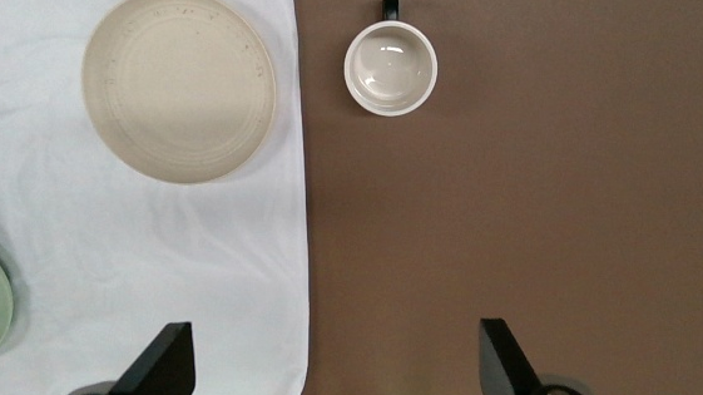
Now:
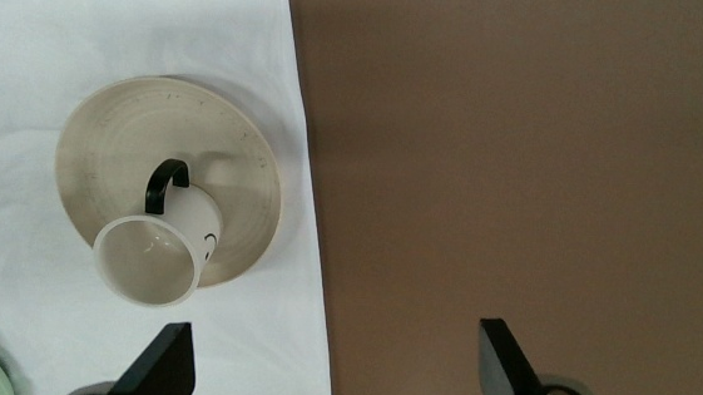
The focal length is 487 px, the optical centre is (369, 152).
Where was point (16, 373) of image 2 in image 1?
[18, 278]
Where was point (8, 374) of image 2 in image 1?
[9, 278]
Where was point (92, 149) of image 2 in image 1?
[113, 57]
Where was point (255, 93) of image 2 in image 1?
[257, 11]
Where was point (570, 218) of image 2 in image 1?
[520, 131]
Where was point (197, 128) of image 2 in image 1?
[206, 40]
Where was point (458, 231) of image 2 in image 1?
[425, 140]
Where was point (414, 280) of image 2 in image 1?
[386, 187]
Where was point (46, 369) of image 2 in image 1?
[46, 274]
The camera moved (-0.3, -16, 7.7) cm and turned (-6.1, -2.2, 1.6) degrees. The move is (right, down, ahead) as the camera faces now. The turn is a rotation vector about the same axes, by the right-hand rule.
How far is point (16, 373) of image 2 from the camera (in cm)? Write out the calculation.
Same point in image 1: (18, 278)
Lens distortion: small
Without the rotation = (18, 278) rotated by (6.1, 2.2, -1.6) degrees = (56, 230)
Shift in y = 230 − 373 = -143 px
Pixels from centre = 230 − 152 = 78 px
Depth = (focal length × move down − pixels from centre × move ahead) ÷ shift = (487 × (-16) − 78 × 7.7) ÷ (-143) = (-7792 − 600.6) ÷ (-143) = -8392.6 ÷ (-143) = 58.7 cm
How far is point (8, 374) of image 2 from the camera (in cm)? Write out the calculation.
Same point in image 1: (9, 278)
Lens distortion: small
Without the rotation = (9, 278) rotated by (6.1, 2.2, -1.6) degrees = (47, 231)
Shift in y = 231 − 374 = -143 px
Pixels from centre = 231 − 152 = 79 px
Depth = (focal length × move down − pixels from centre × move ahead) ÷ shift = (487 × (-16) − 79 × 7.7) ÷ (-143) = (-7792 − 608.3) ÷ (-143) = -8400.3 ÷ (-143) = 58.7 cm
